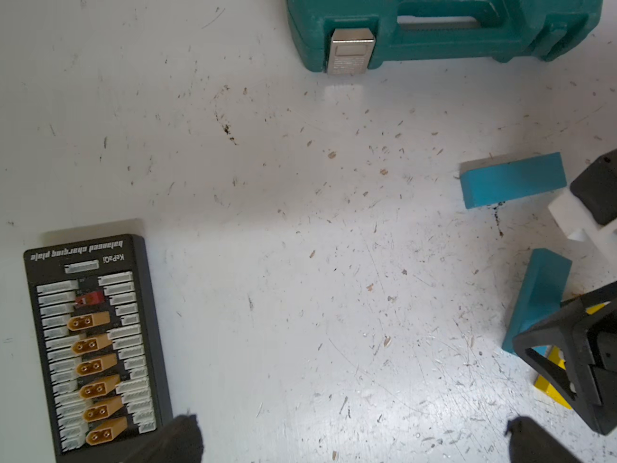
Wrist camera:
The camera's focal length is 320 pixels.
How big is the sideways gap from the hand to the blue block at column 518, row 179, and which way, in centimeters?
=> It comes to 14.2 centimeters right.
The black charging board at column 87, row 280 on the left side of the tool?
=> Yes
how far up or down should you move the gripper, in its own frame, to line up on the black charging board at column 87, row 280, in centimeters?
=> It's 2.7 centimeters down.
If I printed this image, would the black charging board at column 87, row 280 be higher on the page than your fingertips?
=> Yes.
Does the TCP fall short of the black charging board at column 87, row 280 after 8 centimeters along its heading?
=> Yes
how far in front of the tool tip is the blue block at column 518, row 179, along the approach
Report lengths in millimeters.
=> About 208 millimeters along the axis.
